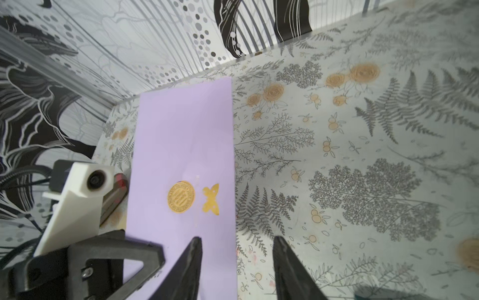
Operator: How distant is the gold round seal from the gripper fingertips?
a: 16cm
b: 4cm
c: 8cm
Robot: c
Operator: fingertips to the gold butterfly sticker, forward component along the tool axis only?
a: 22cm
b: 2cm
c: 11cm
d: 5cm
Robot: d
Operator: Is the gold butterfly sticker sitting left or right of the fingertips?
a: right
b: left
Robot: b
